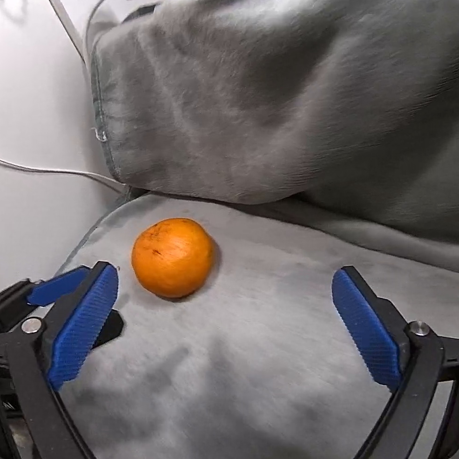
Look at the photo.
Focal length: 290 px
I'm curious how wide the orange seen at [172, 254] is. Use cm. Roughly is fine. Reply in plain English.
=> Looks like 7 cm.
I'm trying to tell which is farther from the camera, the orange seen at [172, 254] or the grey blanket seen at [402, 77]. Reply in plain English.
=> The orange, it's more distant.
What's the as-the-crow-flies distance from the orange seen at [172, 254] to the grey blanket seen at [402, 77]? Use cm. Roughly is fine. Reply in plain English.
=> They're about 19 cm apart.
